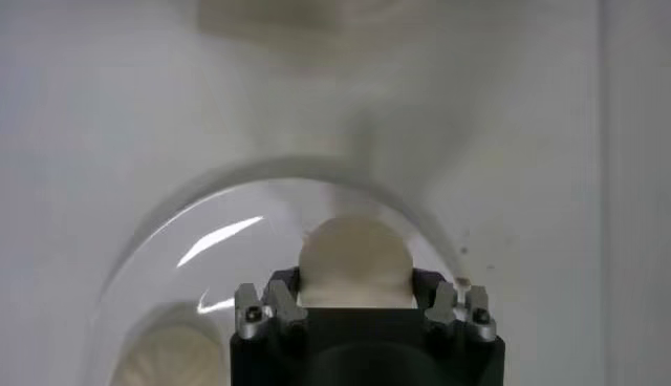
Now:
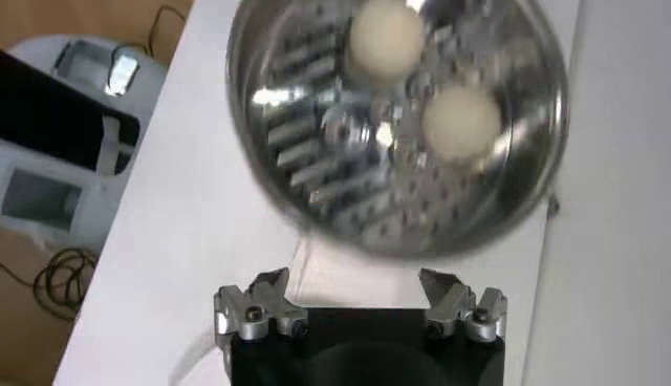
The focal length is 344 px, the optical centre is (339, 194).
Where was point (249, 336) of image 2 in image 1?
on the gripper
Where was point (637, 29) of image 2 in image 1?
out of view
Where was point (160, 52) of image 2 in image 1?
out of view
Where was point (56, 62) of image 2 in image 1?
out of view
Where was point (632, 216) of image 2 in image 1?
out of view
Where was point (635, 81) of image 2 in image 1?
out of view
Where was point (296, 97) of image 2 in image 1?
out of view
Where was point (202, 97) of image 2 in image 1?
out of view
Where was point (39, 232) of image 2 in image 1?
out of view
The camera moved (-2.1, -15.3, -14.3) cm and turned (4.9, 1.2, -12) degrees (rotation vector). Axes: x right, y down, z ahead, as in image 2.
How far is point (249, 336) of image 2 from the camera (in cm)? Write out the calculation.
In image 1: it moves with the camera, so can't triangulate
Depth ≈ 14.1 cm
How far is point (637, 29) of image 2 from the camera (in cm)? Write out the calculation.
In image 1: out of view, so can't triangulate
Depth ≈ 59.2 cm
